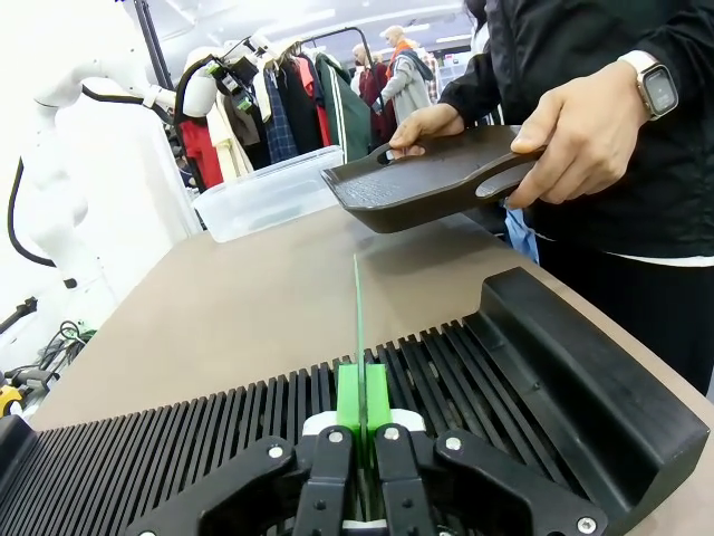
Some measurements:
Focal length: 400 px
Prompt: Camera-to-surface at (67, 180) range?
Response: It's about 805 mm away.

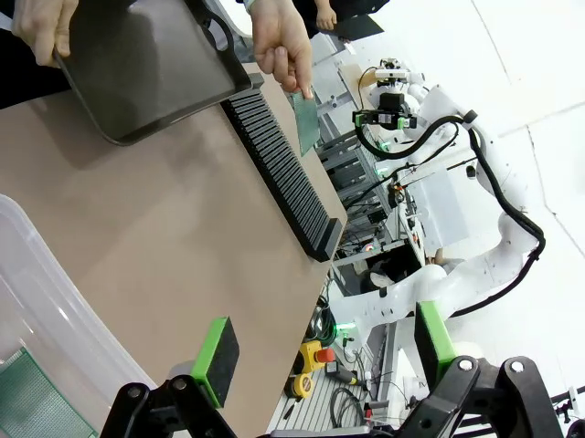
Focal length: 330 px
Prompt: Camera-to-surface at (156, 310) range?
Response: It's about 397 mm away.

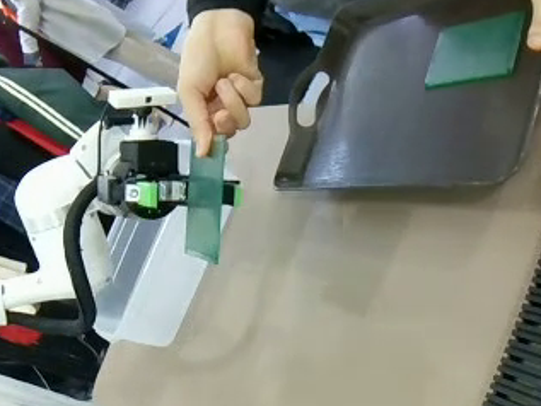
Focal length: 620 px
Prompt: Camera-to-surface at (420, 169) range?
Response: It's about 626 mm away.

